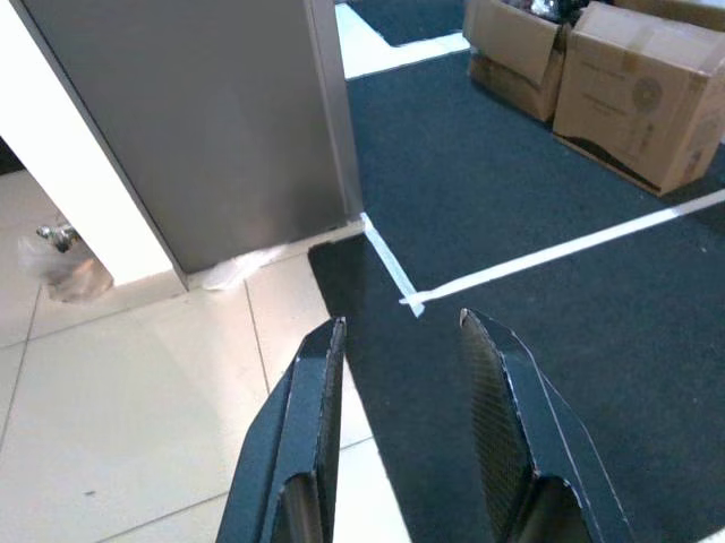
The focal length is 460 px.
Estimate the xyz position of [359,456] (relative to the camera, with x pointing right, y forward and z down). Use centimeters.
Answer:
(-1.1, 83.0, 32.9)

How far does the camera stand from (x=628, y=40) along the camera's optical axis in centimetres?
111.9

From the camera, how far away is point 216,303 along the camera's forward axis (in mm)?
1113

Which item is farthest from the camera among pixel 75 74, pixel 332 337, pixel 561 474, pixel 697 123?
pixel 697 123

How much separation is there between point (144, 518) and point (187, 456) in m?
0.116

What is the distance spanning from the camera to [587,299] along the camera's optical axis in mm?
1002

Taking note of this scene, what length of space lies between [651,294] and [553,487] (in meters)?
1.099

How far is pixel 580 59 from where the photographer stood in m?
1.243

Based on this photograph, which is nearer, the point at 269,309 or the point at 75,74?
the point at 75,74

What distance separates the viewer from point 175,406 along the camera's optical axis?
93.9 cm

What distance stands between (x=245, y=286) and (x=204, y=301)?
10.2 centimetres

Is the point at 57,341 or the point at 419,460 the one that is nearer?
the point at 419,460

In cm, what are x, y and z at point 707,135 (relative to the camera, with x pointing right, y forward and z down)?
(82.4, 111.4, -33.3)

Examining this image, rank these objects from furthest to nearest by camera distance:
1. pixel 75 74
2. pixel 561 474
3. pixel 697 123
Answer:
pixel 697 123, pixel 75 74, pixel 561 474

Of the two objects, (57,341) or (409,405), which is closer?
(409,405)

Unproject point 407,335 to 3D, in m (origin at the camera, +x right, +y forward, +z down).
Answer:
(0.088, 0.990, 0.134)

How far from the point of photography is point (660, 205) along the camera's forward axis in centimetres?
117.7

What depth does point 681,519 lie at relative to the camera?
0.710 meters

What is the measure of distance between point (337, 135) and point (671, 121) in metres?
0.794

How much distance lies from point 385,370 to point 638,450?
1.514 feet

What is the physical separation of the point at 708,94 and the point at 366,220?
0.825 meters

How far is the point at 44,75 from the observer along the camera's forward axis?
0.785 metres

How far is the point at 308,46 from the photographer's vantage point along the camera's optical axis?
2.959 feet
